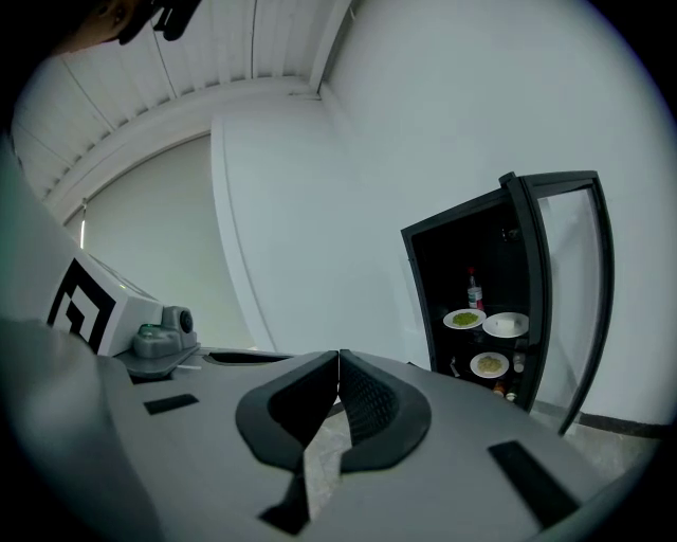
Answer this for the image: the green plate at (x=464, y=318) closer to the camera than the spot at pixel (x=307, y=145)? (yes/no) yes
